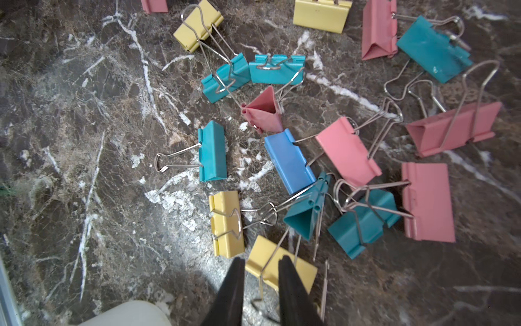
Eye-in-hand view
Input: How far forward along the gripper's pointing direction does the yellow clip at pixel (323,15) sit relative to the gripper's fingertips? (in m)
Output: 0.154 metres more.
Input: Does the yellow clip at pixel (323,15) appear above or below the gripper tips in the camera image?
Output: In the camera image, the yellow clip at pixel (323,15) is above the gripper tips.
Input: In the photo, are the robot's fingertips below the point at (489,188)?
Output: Yes.
